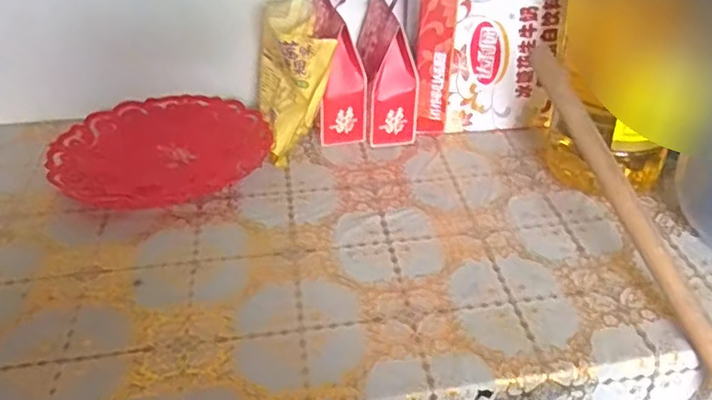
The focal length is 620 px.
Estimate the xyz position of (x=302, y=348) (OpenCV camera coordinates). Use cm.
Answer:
(-5.4, 14.9, 62.9)

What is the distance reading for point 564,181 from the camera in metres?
0.881

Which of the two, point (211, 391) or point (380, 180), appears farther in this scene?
point (380, 180)

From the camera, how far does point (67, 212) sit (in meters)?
0.816

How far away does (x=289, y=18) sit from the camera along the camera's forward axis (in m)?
0.904

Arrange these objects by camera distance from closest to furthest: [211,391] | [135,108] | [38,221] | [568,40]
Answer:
[211,391] < [38,221] < [568,40] < [135,108]

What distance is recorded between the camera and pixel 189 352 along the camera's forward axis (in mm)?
629

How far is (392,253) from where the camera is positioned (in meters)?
0.750

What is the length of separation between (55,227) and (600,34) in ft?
2.572

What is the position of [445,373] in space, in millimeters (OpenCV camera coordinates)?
(87, 168, 593)

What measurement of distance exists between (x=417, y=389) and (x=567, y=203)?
1.277 ft

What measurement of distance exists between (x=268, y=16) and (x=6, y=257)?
455mm

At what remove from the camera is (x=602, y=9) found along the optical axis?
871 millimetres

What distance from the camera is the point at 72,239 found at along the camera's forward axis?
0.777 meters

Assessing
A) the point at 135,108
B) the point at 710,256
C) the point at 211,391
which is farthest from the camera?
the point at 135,108

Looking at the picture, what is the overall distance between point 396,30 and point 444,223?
285 millimetres

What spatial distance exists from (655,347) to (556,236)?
0.660 ft

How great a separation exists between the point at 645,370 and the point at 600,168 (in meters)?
0.218

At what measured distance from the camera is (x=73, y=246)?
2.519ft

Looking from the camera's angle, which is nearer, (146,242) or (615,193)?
(615,193)

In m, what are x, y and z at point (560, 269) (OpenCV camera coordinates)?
(0.243, 0.083, 0.723)

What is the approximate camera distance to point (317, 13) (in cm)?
91.0
